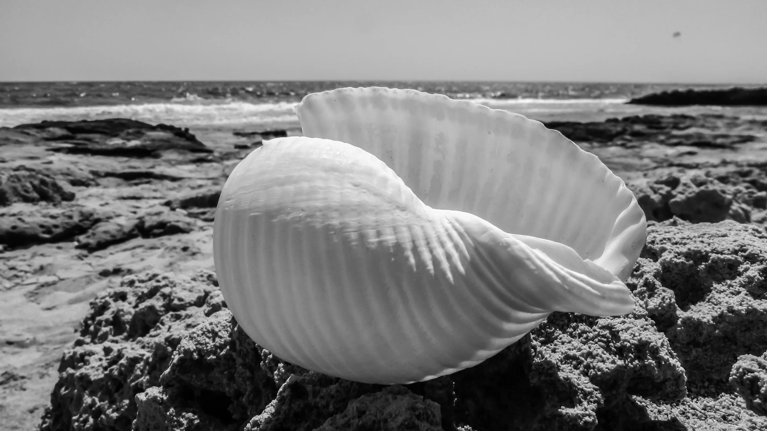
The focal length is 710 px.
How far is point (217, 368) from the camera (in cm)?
27.6
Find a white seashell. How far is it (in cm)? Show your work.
Location: (416, 235)
Edges: (214, 248), (643, 223)
Span in pixels = √((643 - 214)² + (248 - 223)²) = 430 px
Physical span ≈ 15.0 cm
Depth = focal length × physical span / span in pixels = 710 × 15.0 / 430 = 24.8 cm
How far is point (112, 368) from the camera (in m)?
0.298
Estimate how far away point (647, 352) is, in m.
0.262
